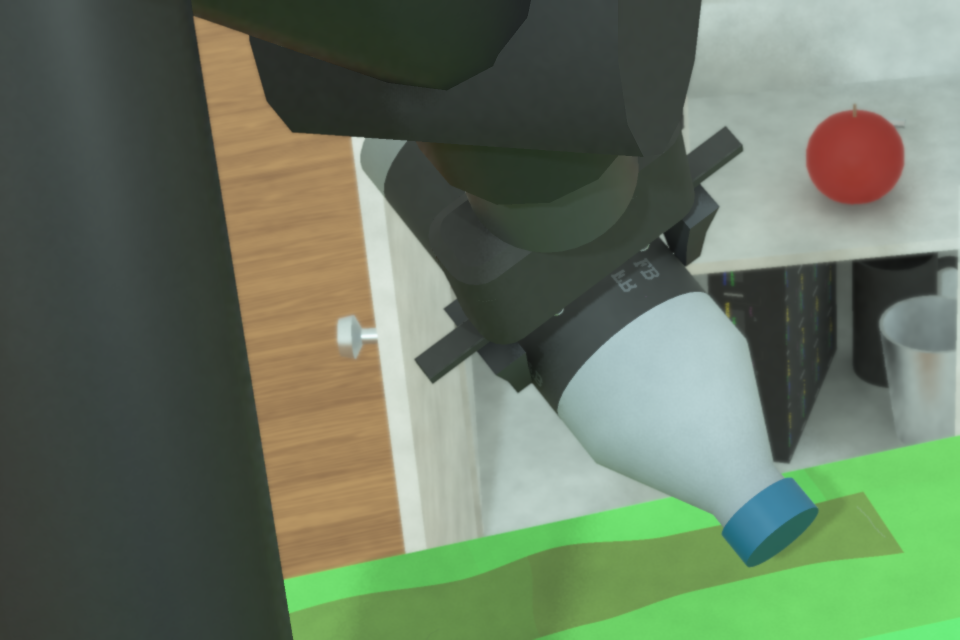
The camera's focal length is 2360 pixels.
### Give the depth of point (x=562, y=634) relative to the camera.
32.7 inches

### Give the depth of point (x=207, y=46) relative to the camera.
132.4 inches

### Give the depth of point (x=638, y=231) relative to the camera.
28.6 inches

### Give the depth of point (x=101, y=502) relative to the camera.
16.7 inches

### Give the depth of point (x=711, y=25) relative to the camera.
76.7 inches

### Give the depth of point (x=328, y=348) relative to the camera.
103.6 inches

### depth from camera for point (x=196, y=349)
16.6 inches

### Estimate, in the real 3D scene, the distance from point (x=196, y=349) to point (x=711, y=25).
61.5 inches

